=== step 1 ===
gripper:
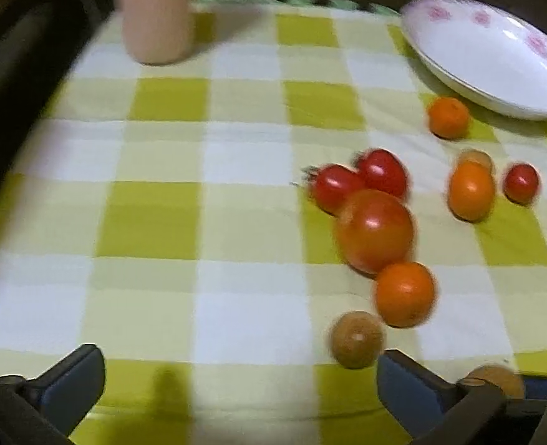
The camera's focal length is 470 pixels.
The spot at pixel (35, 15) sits 13.4 inches from the camera.
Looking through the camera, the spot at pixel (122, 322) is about 8.4 inches away.
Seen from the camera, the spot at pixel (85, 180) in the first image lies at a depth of 10.7 inches.
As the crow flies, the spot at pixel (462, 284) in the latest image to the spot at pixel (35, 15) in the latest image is 15.4 inches.
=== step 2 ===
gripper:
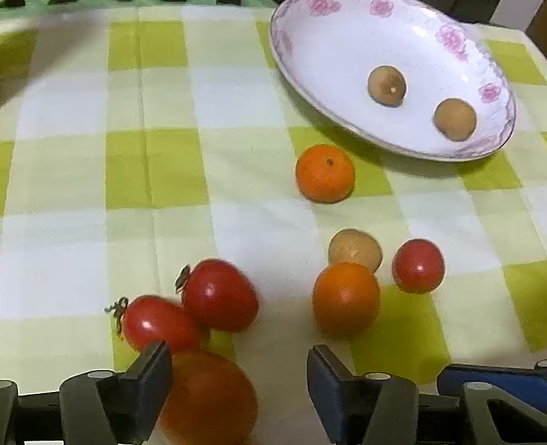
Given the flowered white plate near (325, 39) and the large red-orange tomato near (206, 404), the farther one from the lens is the flowered white plate.
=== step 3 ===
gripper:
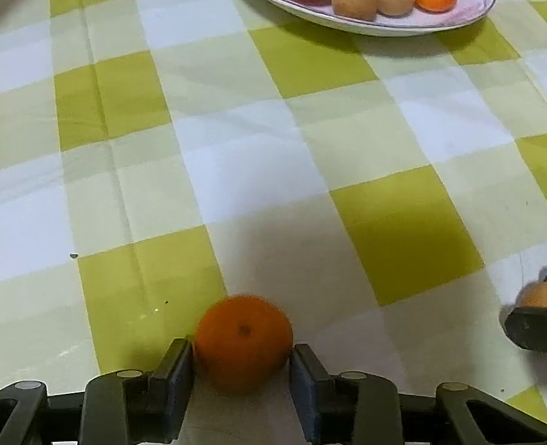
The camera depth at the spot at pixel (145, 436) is 3.9 inches.
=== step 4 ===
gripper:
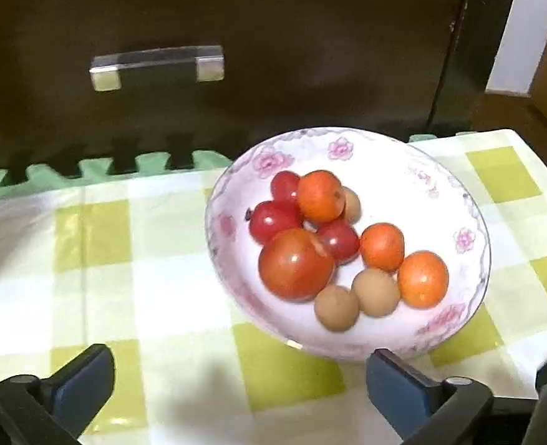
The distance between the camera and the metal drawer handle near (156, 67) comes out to 11.7 inches.
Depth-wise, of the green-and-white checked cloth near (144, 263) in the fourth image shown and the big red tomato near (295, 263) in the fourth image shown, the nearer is the big red tomato.
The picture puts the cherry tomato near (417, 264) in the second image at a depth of 9.2 inches.
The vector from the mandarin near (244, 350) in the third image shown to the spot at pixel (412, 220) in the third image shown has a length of 4.1 inches.
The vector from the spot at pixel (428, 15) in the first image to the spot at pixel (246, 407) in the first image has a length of 15.6 inches.
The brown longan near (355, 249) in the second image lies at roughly 9.0 inches from the camera.
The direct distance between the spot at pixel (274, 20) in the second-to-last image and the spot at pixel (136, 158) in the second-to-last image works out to 4.9 inches.
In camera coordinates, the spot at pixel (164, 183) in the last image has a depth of 13.7 inches.
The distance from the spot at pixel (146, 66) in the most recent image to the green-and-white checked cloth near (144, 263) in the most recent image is 5.3 inches.
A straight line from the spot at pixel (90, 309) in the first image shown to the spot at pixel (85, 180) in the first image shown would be 3.6 inches long.
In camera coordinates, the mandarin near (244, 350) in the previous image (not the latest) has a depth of 5.5 inches.
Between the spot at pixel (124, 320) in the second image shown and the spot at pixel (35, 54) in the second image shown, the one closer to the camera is the spot at pixel (124, 320) in the second image shown.
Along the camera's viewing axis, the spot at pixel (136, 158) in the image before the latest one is 8.2 inches out.
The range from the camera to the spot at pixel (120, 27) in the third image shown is 9.8 inches.
